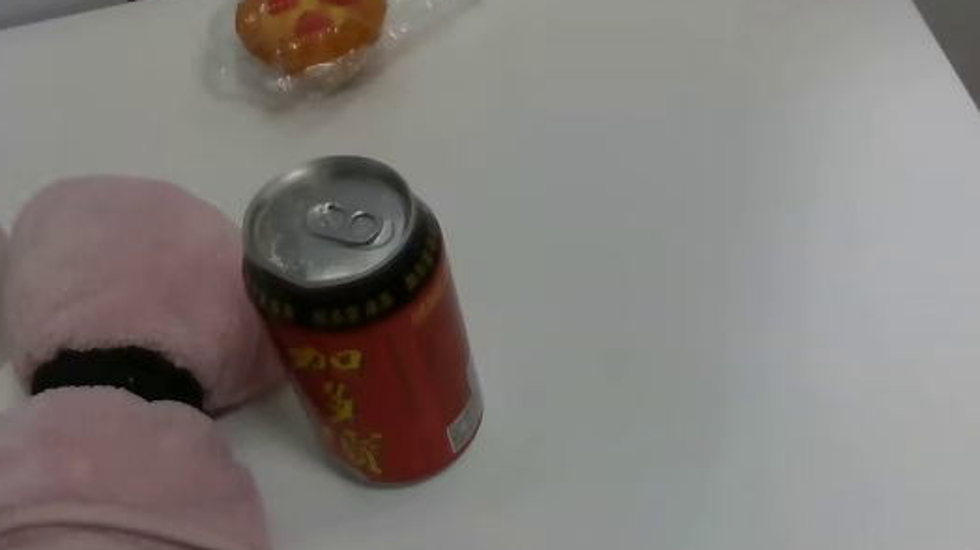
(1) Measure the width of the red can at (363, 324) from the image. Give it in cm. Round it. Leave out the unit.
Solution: 5
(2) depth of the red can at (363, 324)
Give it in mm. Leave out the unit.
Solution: 318
